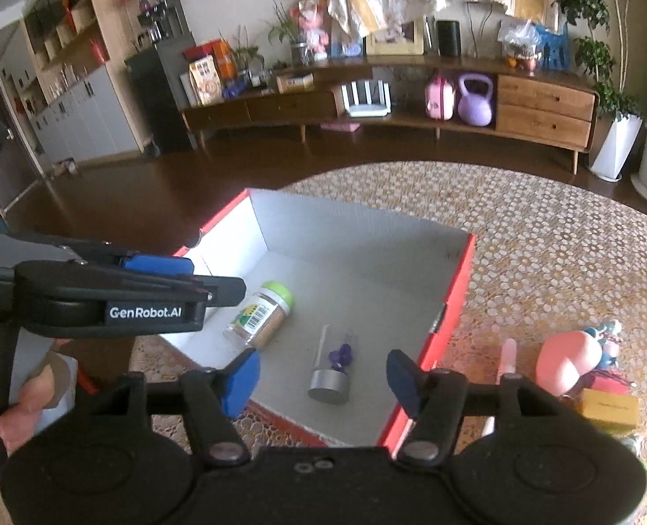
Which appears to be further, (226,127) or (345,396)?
(226,127)

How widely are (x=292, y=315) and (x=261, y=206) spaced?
0.142m

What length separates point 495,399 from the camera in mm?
77

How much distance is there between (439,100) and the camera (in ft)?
4.565

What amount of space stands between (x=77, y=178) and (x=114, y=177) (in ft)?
3.346

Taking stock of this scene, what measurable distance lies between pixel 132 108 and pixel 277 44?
4.693 feet

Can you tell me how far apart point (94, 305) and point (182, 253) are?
0.806 ft

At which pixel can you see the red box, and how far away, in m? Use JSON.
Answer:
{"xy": [451, 287], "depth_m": 0.234}

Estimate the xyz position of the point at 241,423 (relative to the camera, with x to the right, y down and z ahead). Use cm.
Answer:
(-8.1, 15.8, 29.1)

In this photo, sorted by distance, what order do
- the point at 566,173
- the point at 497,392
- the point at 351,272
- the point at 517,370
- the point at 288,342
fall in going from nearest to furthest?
1. the point at 497,392
2. the point at 517,370
3. the point at 288,342
4. the point at 351,272
5. the point at 566,173

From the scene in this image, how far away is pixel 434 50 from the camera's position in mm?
1430

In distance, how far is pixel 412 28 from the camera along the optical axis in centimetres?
139.3

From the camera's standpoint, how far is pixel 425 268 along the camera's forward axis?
32.7cm

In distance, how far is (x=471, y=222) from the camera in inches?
17.33

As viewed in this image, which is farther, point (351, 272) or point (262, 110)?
point (262, 110)

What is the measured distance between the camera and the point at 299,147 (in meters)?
1.889

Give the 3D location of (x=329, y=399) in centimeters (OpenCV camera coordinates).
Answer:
(0.5, 12.5, 28.4)

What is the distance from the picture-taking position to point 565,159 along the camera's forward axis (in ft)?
4.485
